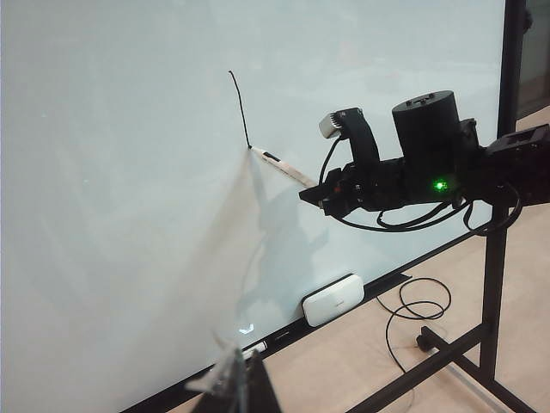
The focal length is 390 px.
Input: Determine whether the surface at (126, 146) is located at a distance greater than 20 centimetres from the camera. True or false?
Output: True.
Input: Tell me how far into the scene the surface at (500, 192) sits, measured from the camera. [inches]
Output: 14.6 inches.
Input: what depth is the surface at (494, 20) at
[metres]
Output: 0.720 metres.
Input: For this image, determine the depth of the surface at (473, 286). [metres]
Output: 1.692 metres.
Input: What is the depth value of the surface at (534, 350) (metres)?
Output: 1.360 metres.
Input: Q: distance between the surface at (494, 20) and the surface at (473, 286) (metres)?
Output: 1.265 metres.
